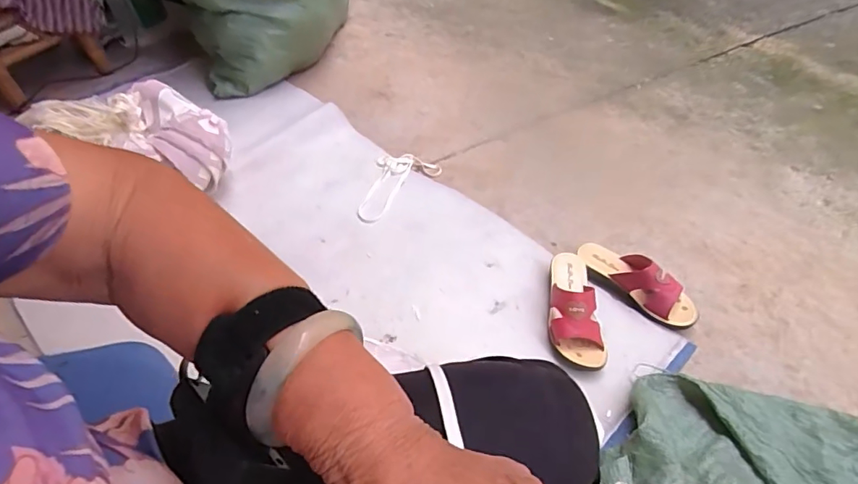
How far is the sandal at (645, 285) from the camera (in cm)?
89.2
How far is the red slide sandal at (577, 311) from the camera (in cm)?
84.9
